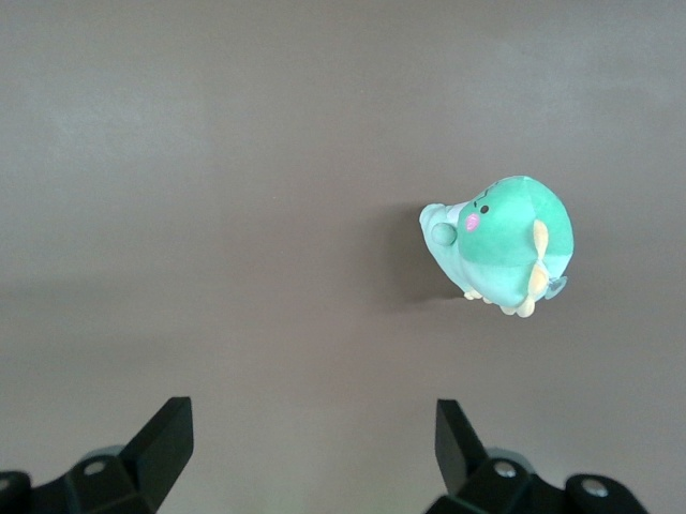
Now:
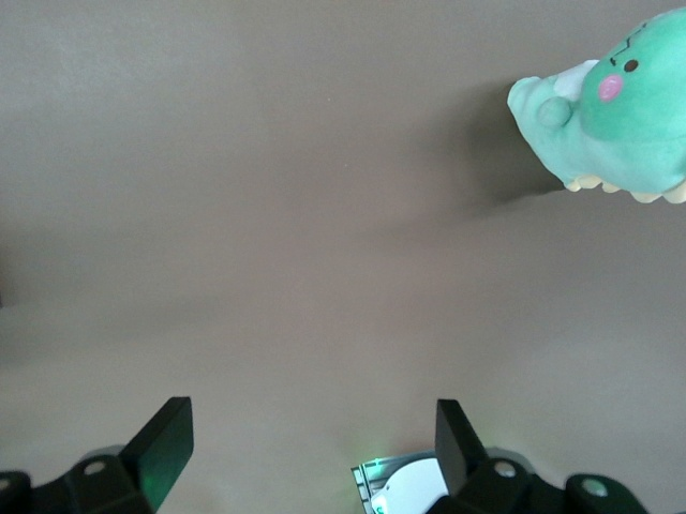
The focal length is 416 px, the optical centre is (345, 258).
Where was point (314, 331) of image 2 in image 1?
[235, 397]
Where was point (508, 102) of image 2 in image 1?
[420, 220]
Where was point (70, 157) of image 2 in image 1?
[46, 212]
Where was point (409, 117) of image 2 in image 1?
[339, 221]
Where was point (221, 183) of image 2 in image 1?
[172, 252]
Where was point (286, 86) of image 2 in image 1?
[240, 182]
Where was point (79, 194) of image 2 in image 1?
[46, 243]
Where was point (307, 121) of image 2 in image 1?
[253, 212]
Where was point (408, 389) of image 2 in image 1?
[318, 468]
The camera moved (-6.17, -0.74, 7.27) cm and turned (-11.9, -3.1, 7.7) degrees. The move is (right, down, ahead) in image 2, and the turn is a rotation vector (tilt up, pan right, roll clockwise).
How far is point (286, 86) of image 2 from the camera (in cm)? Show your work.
Match in image 1: (240, 182)
Lens distortion: small
Without the rotation = (240, 182) rotated by (11.9, 3.1, -7.7) degrees = (243, 104)
Disparity in x = 243 - 286 = -43 px
Pixels from centre = 243 - 345 = -102 px
Depth = (focal length * move right - pixels from centre * move ahead) / disparity = (416 * (-6.17) - (-102) * 7.27) / (-43) = (-2566.72 - (-741.54)) / (-43) = -1825.18 / (-43) = 42.4 cm
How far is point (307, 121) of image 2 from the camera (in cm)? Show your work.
Match in image 1: (253, 212)
Lens distortion: small
Without the rotation = (253, 212) rotated by (11.9, 3.1, -7.7) degrees = (262, 134)
Disparity in x = 262 - 307 = -45 px
Pixels from centre = 262 - 345 = -83 px
Depth = (focal length * move right - pixels from centre * move ahead) / disparity = (416 * (-6.17) - (-83) * 7.27) / (-45) = (-2566.72 - (-603.41)) / (-45) = -1963.31 / (-45) = 43.6 cm
